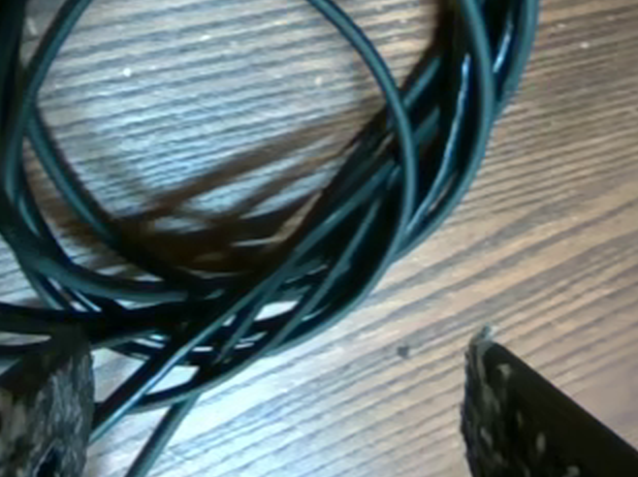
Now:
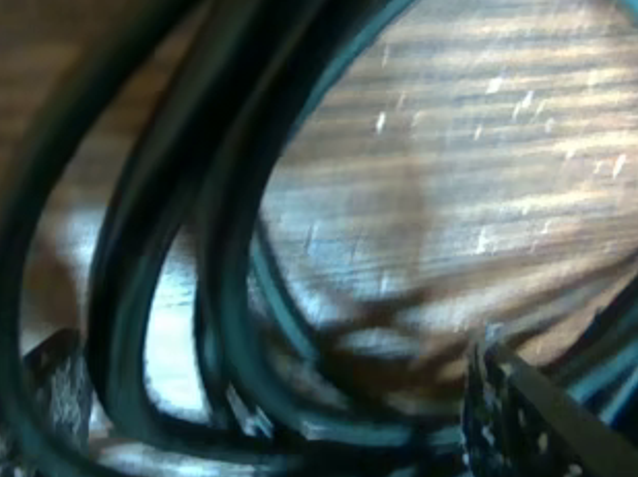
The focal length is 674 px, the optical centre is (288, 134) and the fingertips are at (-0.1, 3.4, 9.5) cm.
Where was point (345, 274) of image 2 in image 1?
[132, 180]
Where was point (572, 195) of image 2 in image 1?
[290, 104]
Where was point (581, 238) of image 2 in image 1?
[304, 136]
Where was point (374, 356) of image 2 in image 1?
[171, 235]
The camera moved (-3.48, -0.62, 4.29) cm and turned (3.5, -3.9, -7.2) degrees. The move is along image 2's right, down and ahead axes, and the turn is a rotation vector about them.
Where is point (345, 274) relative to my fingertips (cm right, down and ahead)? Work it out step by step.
In image 1: (132, 180)
Lens distortion: small
With the camera's turn undone = (132, 180) rotated by (-3.5, 3.9, 7.2) degrees = (172, 204)
Shift in x = 172 - 345 = -173 px
Pixels from centre = 172 - 288 = -116 px
Depth = (focal length * move right - pixels from centre * move ahead) / shift = (674 * (-3.48) - (-116) * 4.29) / (-173) = (-2345.52 - (-497.64)) / (-173) = -1847.88 / (-173) = 10.7 cm
Right of the camera = (x - centre x) * depth / focal length = (345 - 288) * 10.7 / 674 = 0.9 cm
Down from the camera = (y - centre y) * depth / focal length = (274 - 134) * 10.7 / 674 = 2.2 cm
Offset = (right, down, depth) - fingertips = (0.9, 2.2, 10.7) - (-0.1, 3.4, 9.5) = (1.0, -1.2, 1.2) cm
Between the fingers? no
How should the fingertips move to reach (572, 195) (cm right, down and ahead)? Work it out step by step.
In image 1: (290, 104)
Lens distortion: small
With the camera's turn undone = (290, 104) rotated by (-3.5, 3.9, 7.2) degrees = (337, 148)
Shift in x = 337 - 572 = -235 px
Pixels from centre = 337 - 288 = 49 px
Depth = (focal length * move right - pixels from centre * move ahead) / shift = (674 * (-3.48) - 49 * 4.29) / (-235) = (-2345.52 - 210.21) / (-235) = -2555.73 / (-235) = 10.9 cm
Right of the camera = (x - centre x) * depth / focal length = (572 - 288) * 10.9 / 674 = 4.6 cm
Down from the camera = (y - centre y) * depth / focal length = (195 - 134) * 10.9 / 674 = 1.0 cm
Offset = (right, down, depth) - fingertips = (4.6, 1.0, 10.9) - (-0.1, 3.4, 9.5) = (4.7, -2.4, 1.4) cm
Between the fingers? no
